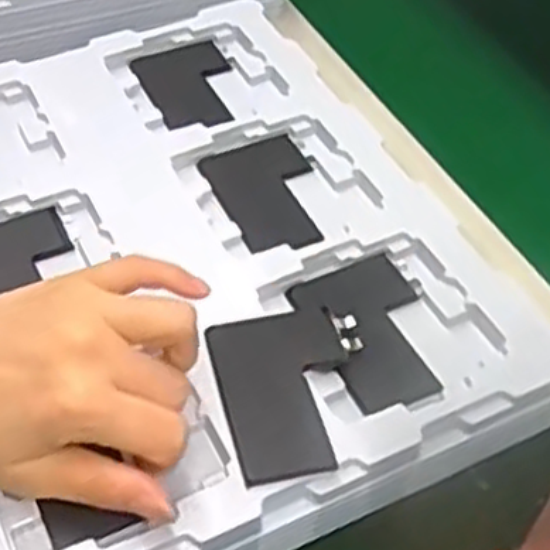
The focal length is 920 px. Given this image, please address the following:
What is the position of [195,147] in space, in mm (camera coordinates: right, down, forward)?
(-44, -70, 503)

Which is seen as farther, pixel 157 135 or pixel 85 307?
pixel 157 135

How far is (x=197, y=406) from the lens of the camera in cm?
39.5

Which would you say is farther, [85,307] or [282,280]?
[282,280]

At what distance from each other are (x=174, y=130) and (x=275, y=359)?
0.158 metres

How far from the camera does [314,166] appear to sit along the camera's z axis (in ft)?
1.663

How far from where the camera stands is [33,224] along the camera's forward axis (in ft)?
1.549

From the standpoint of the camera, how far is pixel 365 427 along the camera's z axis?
396 millimetres

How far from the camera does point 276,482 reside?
0.376m

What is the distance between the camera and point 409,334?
1.447 feet

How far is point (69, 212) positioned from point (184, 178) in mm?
64

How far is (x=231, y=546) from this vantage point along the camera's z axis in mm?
371

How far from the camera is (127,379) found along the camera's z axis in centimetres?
34.5

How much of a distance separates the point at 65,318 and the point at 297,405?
0.108 meters

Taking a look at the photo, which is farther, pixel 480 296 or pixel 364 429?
pixel 480 296

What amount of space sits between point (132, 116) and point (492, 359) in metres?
0.236

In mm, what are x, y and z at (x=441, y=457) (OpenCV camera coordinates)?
(71, 77, 414)

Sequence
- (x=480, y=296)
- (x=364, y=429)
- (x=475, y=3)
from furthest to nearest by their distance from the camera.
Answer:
(x=475, y=3) > (x=480, y=296) > (x=364, y=429)

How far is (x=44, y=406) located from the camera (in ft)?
1.108

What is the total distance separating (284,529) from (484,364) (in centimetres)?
11.6

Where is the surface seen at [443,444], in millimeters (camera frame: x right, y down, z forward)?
(70, 71, 408)

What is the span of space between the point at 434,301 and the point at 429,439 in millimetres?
75

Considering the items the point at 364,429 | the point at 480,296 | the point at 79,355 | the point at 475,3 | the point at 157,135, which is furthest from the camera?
the point at 475,3
